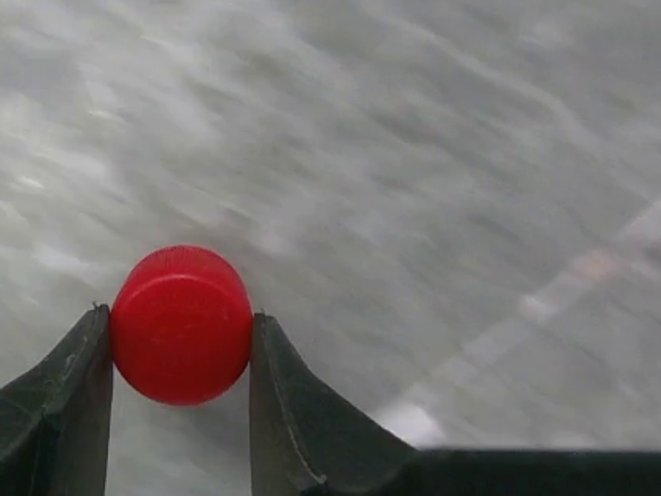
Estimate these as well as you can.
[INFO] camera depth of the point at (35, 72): 14.2 centimetres
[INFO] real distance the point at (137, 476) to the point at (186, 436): 1.8 centimetres
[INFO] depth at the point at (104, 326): 12.7 centimetres
